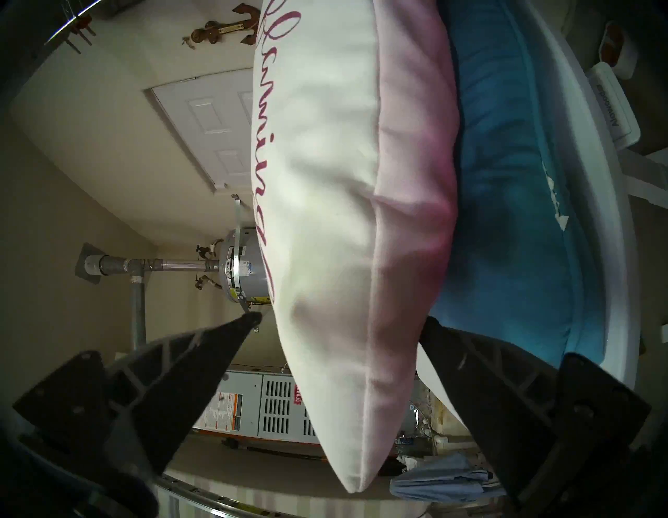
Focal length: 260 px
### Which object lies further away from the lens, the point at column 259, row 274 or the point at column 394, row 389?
The point at column 259, row 274

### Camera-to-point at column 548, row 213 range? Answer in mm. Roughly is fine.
~118 mm

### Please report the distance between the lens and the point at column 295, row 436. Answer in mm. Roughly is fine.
~1274 mm

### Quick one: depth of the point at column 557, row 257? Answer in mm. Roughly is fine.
~112 mm

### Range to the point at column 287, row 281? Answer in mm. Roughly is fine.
~129 mm

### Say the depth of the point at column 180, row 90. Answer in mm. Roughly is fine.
~1083 mm

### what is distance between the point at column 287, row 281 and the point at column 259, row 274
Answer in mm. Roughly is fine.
~1860 mm

